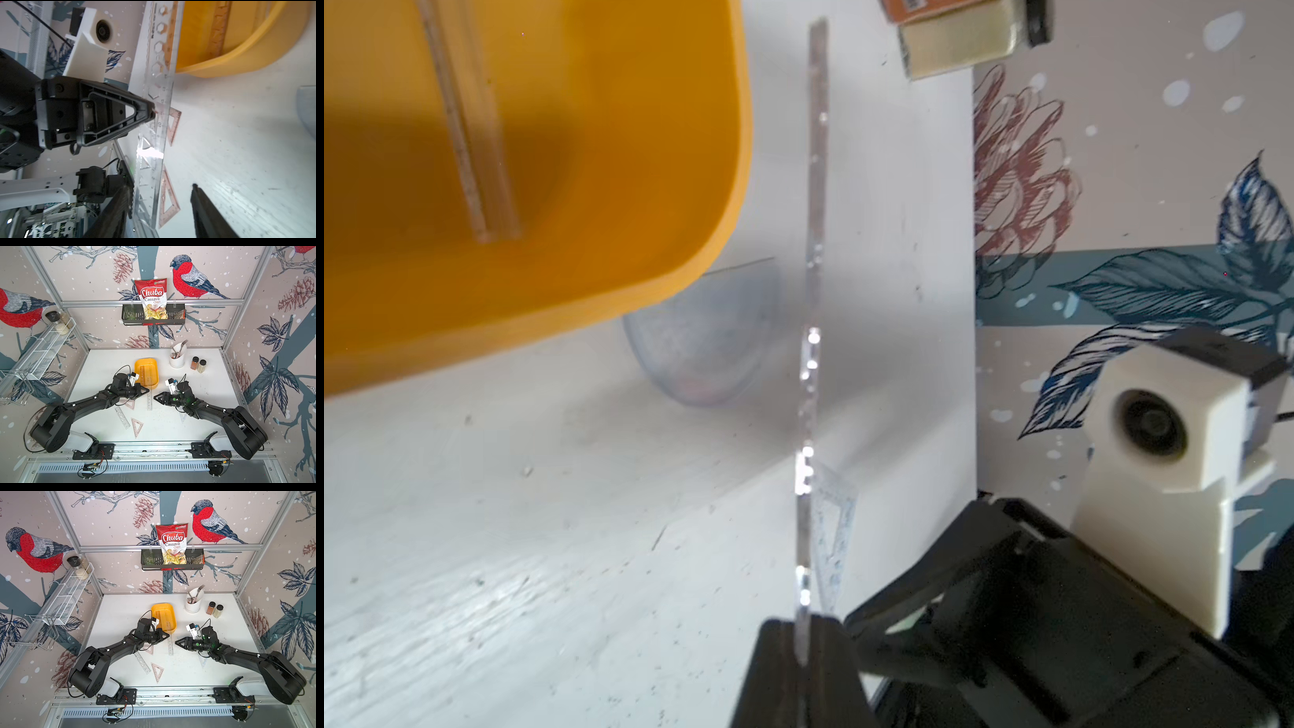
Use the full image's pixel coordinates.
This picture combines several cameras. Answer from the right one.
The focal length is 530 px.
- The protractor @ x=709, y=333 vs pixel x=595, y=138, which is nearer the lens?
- Pixel x=595, y=138 is closer to the camera.
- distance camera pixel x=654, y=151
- Approximately 16.6 centimeters.
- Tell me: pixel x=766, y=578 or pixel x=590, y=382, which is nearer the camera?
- It looks like pixel x=590, y=382 is nearer.
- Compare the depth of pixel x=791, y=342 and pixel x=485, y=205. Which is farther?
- Pixel x=791, y=342 is more distant.
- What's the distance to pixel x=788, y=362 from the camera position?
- Close to 29.8 centimeters.
